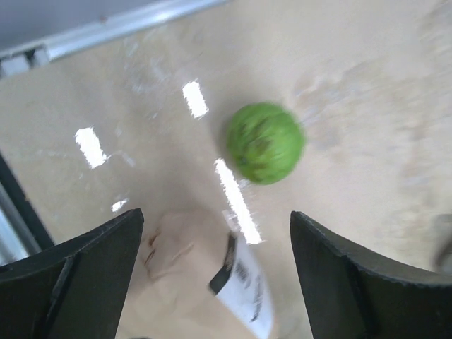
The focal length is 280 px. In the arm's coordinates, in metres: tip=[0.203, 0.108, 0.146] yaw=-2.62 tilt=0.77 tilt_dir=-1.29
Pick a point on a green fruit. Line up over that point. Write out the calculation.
Green fruit: at (265, 138)
Where the gripper would land: (189, 182)
Offset right in the picture ≈ 0.053 m
Offset up in the picture ≈ 0.044 m
Picture right, in the arm's axes = (cos(yaw), sin(yaw)) = (cos(-2.62), sin(-2.62)) = (-0.867, -0.498)
Picture up, in the arm's axes = (-sin(yaw), cos(yaw)) = (0.498, -0.867)
Move = offset right · picture right + offset up · picture up = 0.053 · (-0.867, -0.498) + 0.044 · (0.498, -0.867) = (-0.024, -0.065) m
Goal = tip + move = (0.203, 0.108) + (-0.024, -0.065) = (0.179, 0.043) m
Length of the move = √((-0.024)² + (-0.065)²) = 0.069 m
Lined up to begin with (within 0.02 m)? 0.069 ≥ 0.02, so no
